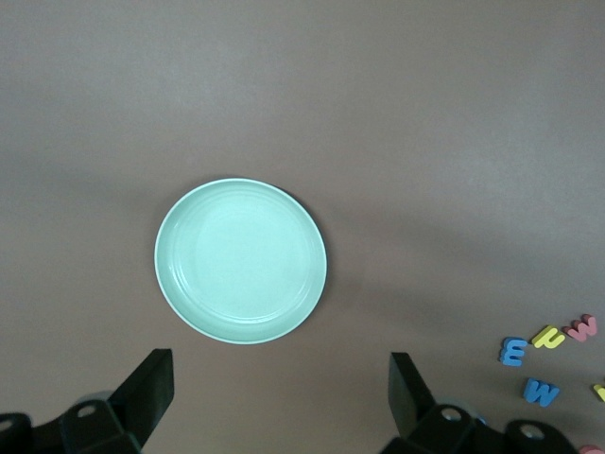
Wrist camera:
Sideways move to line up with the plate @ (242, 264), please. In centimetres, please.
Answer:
It's 6.6 cm to the left.
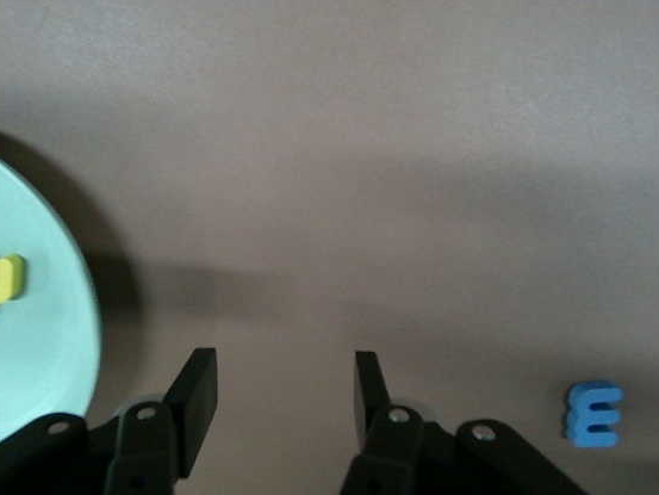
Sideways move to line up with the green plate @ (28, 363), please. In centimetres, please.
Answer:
It's 14.3 cm to the left.
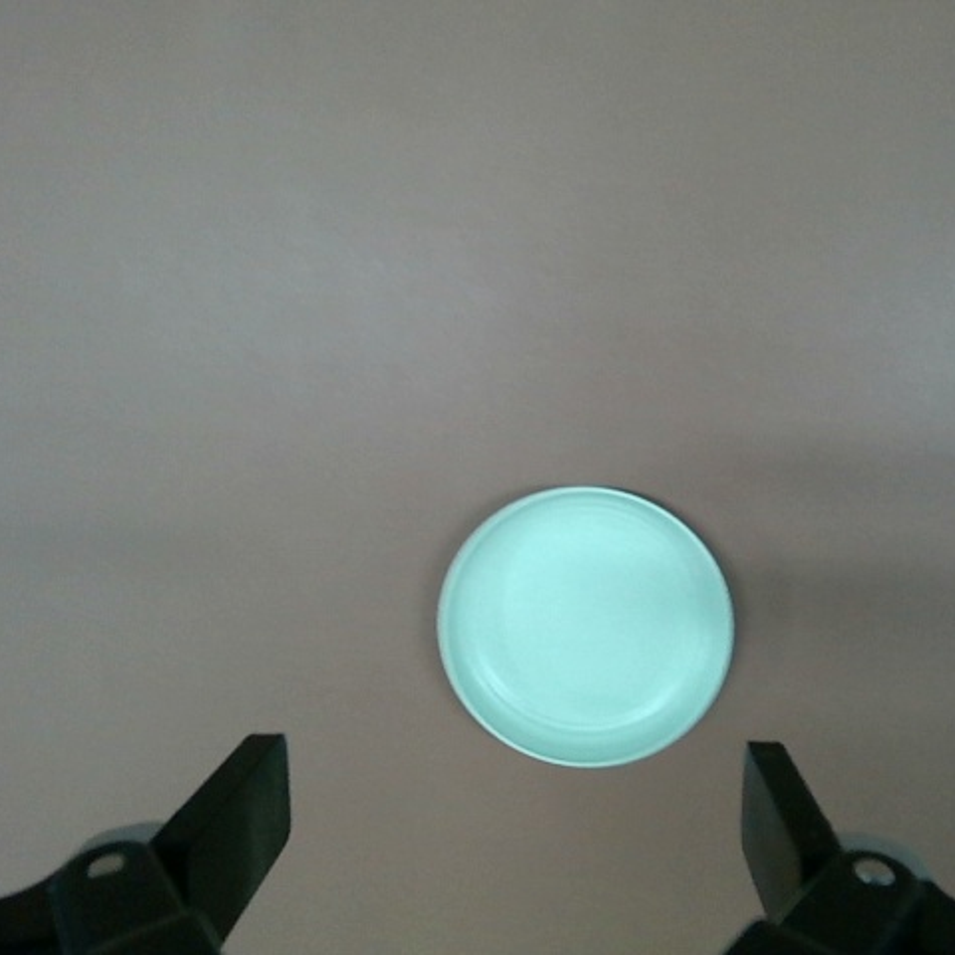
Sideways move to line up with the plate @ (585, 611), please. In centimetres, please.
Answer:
It's 2.3 cm to the right.
